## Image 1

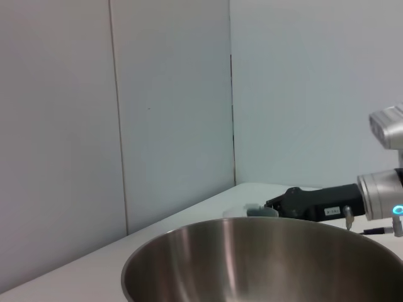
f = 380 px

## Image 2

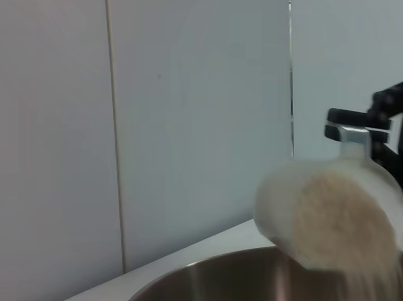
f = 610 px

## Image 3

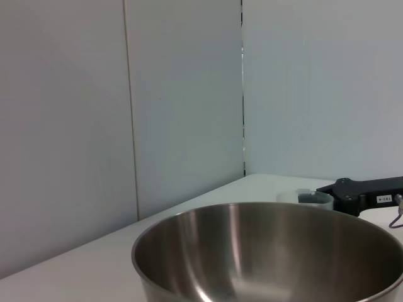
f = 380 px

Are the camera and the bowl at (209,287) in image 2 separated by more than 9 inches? Yes
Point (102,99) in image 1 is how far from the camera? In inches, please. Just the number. 23.3
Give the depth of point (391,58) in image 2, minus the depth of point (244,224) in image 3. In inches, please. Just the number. 17.8
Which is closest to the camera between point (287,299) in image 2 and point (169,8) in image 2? point (287,299) in image 2
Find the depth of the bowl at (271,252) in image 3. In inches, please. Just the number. 15.7
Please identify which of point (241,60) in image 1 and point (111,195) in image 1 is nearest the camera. point (111,195) in image 1
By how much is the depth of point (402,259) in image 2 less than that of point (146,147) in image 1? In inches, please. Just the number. 11.9
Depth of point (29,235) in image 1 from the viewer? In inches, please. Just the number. 19.7
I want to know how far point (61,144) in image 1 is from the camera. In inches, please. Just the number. 21.0
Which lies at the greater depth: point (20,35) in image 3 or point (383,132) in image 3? point (383,132) in image 3
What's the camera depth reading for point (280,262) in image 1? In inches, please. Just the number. 15.0
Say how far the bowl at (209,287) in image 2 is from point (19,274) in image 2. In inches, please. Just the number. 9.7
